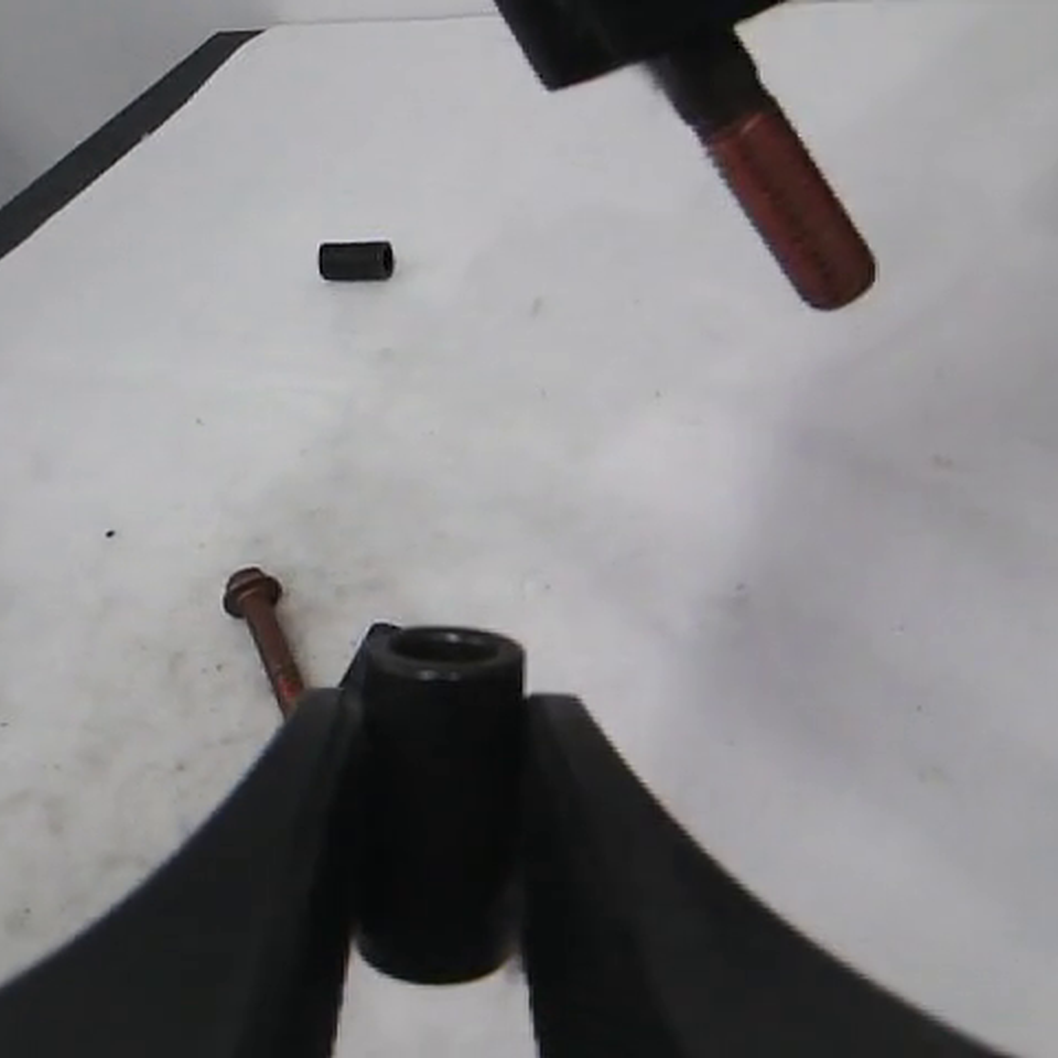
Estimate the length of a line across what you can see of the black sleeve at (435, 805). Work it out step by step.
Actual span ≈ 3.6 cm
Edges: (435, 627), (435, 984)
Apparent span = 984 − 627 = 357 px
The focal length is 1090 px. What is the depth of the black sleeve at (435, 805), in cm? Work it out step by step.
Depth = focal length × actual span / apparent span = 1090 × 3.6 / 357 = 11.0 cm
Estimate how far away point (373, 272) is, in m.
0.516
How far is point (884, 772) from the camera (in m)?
0.283
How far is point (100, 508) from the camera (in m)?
0.439
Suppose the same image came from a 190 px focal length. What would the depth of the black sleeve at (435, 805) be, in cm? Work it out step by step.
Depth = focal length × actual span / apparent span = 190 × 3.6 / 357 = 1.9 cm
